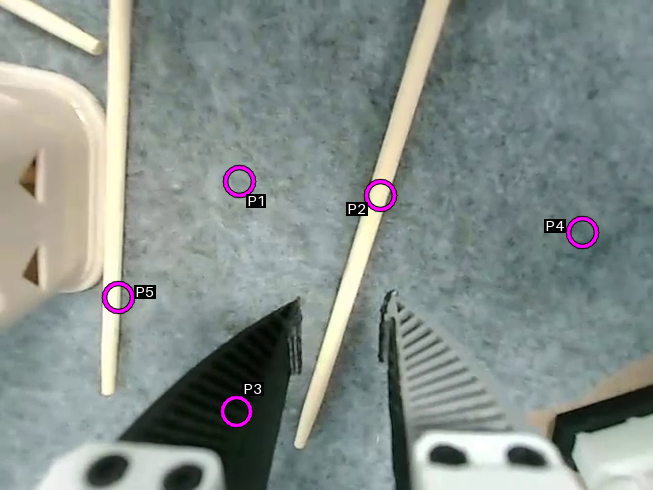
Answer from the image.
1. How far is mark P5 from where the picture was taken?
Somewhere near 15.6cm.
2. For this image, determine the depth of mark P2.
Somewhere near 12.8cm.
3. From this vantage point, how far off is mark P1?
Estimated at 13.5cm.
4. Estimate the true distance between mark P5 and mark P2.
Around 9.5cm, point to point.
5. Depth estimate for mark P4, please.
About 12.3cm.
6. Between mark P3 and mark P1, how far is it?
Just about 6.8cm.
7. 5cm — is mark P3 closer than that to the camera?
No.
